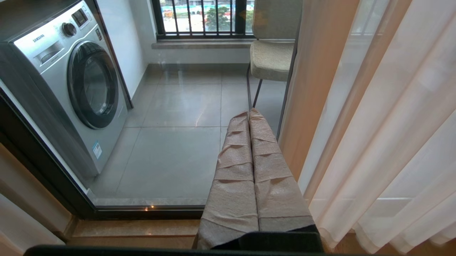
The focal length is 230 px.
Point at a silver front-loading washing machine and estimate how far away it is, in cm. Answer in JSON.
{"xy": [64, 47], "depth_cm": 101.2}
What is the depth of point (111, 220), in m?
1.191
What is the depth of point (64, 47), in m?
1.012
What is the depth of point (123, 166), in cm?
144.3
